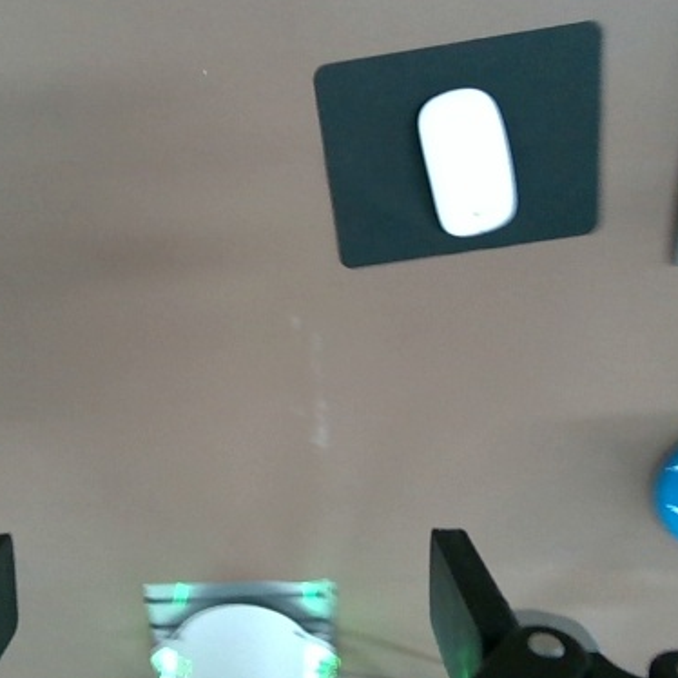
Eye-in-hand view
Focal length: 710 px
Query: Which horizontal and vertical shift centers the end effector on the mouse, in cm?
Result: Aiming the tool tip at the mouse without moving forward requires 15.6 centimetres to the right and 11.7 centimetres up.
